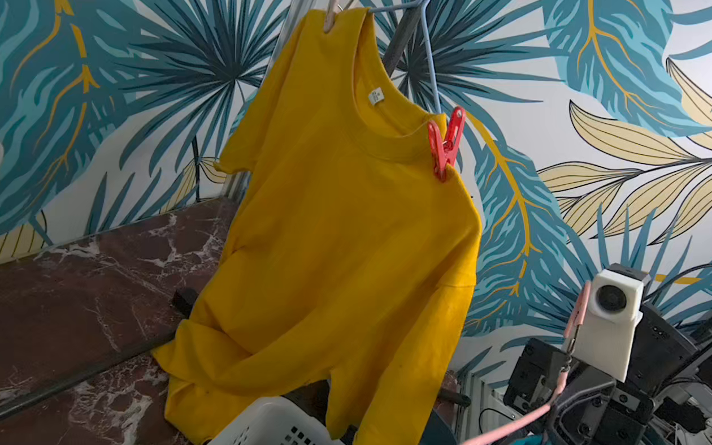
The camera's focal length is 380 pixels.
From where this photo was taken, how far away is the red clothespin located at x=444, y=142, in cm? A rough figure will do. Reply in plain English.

Looking through the camera, the red clothespin located at x=444, y=142 is about 30 cm away.

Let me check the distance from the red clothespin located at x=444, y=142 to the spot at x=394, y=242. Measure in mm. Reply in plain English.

The segment joining the red clothespin located at x=444, y=142 and the spot at x=394, y=242 has a length of 89 mm.

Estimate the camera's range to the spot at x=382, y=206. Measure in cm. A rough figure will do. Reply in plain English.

From the lens, the spot at x=382, y=206 is about 36 cm away.

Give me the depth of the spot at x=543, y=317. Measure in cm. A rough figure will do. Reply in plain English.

The estimated depth of the spot at x=543, y=317 from the camera is 81 cm.

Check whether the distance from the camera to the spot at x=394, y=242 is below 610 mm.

Yes.

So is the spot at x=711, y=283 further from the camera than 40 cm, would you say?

Yes.

